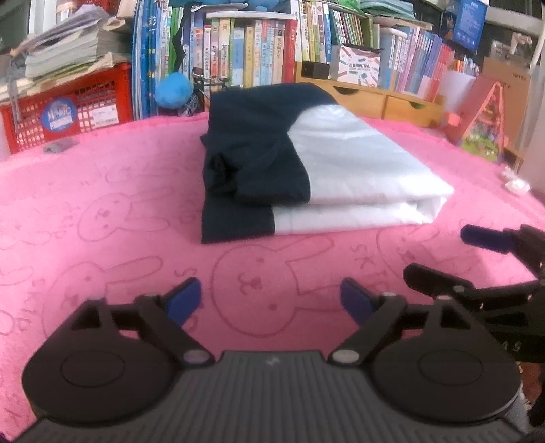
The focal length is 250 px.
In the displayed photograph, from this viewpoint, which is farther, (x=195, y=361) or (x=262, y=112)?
(x=262, y=112)

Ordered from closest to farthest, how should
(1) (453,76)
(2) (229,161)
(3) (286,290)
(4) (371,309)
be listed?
(4) (371,309), (3) (286,290), (2) (229,161), (1) (453,76)

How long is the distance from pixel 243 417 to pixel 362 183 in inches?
7.45

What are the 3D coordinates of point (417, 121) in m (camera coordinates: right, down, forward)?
(0.425, -0.293, 0.621)

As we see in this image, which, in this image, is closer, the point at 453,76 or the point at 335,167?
the point at 335,167

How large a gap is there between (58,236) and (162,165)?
0.530 ft

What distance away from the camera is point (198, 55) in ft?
1.468

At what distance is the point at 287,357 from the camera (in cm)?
6.2

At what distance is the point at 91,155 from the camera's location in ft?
1.075

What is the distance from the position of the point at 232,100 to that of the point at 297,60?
0.349 m

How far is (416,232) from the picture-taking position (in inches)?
9.10

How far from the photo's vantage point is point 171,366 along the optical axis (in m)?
0.055

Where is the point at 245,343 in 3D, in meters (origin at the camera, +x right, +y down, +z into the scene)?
(-0.016, 0.070, 0.135)

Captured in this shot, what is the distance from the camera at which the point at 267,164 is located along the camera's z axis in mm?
195

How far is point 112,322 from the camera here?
6.8 centimetres

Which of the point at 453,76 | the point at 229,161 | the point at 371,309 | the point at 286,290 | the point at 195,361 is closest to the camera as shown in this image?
the point at 195,361

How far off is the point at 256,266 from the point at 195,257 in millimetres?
46

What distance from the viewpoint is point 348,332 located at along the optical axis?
14.3cm

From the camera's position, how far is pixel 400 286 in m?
0.175

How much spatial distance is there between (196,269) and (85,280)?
0.300ft

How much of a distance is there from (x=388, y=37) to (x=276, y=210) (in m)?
0.645

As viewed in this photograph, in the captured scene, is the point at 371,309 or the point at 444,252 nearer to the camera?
the point at 371,309

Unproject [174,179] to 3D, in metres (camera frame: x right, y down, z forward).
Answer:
(-0.112, -0.049, 0.275)
